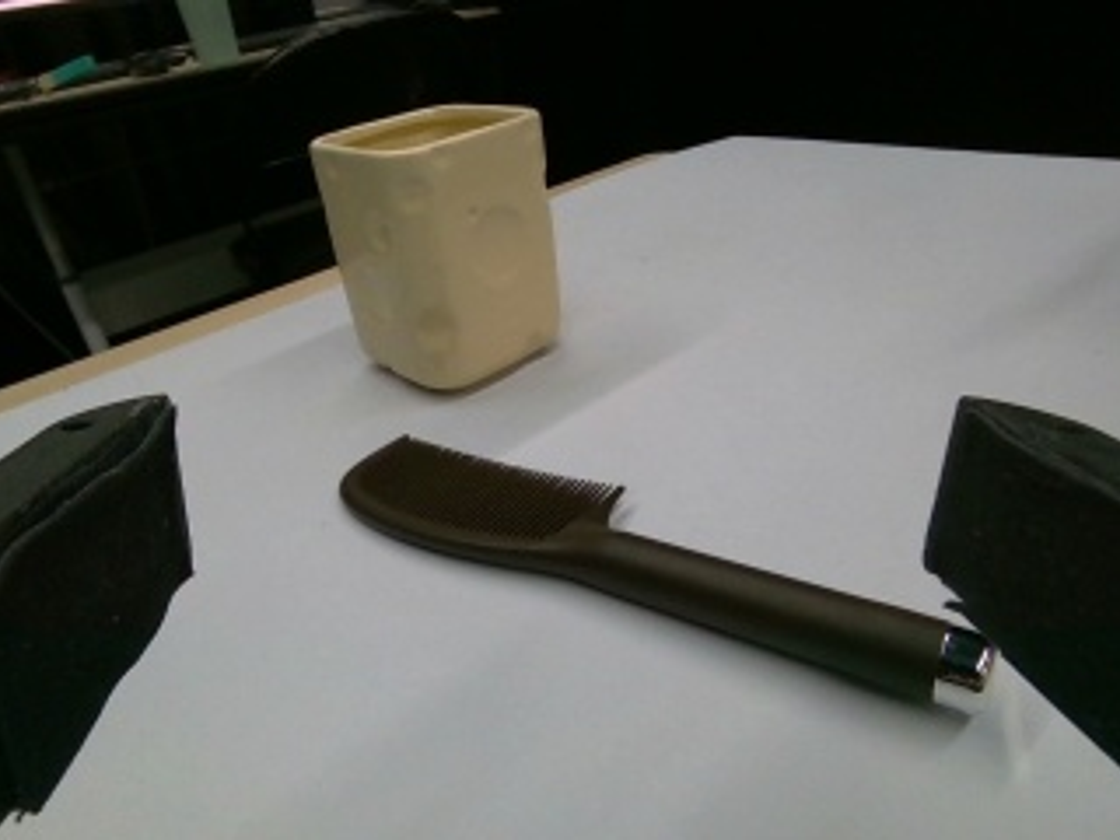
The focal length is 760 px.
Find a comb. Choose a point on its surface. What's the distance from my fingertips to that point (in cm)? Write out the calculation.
Where the fingertips would meet: at (571, 433), depth ≈ 11.2 cm
Comb: at (603, 554), depth ≈ 22.4 cm
Ahead = object depth − fingertip depth = 22.4 − 11.2 = 11.2 cm
Right of the fingertips ≈ 1.9 cm
Down from the fingertips ≈ 3.8 cm
Total distance = √(ahead² + right² + down²) = √(11.2² + 1.9² + 3.8²) = 12.0 cm
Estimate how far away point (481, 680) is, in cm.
20.6
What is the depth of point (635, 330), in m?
0.379
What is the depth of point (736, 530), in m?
0.244
